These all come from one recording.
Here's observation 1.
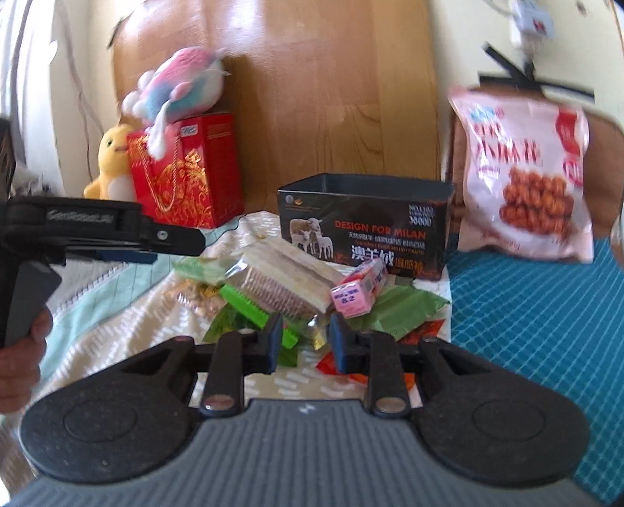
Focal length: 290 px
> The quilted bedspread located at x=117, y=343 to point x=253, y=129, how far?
About 15.6 inches apart.
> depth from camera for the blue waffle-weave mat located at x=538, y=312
About 8.5 inches from the camera.
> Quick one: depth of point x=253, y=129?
Estimated at 18.5 inches.
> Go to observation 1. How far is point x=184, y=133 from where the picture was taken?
About 15.9 inches from the camera.
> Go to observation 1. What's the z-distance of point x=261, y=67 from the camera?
16.3 inches or so.
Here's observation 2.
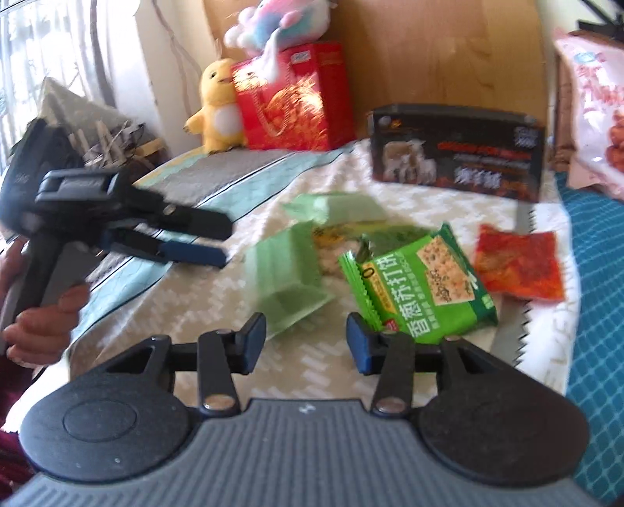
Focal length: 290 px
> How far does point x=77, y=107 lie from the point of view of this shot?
Around 22.2 inches.
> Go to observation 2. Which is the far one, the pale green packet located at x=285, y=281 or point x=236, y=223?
My answer is point x=236, y=223.
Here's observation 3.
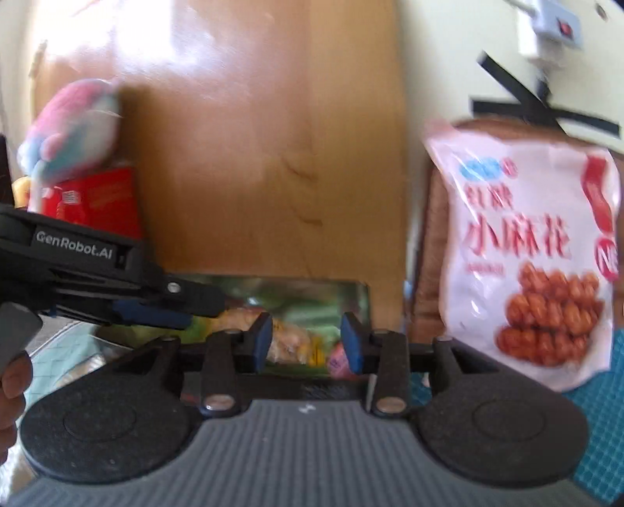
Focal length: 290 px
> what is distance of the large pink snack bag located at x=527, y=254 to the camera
It's about 7.4 inches away.
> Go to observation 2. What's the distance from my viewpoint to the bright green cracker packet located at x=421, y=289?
Close to 5.9 inches.
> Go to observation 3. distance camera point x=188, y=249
16.4 inches.
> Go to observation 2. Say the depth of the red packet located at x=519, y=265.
Approximately 6.2 inches.
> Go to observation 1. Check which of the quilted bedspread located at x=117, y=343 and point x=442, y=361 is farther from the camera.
Looks like the quilted bedspread located at x=117, y=343.
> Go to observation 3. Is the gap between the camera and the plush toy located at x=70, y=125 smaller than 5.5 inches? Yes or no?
No.
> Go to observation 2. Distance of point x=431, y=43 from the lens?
Estimated at 13.7 inches.
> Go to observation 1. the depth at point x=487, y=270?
11.3 inches or so.
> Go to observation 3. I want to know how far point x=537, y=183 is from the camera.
That's 7.8 inches.
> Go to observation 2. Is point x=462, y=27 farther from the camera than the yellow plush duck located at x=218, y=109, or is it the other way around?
The yellow plush duck located at x=218, y=109 is the farther one.
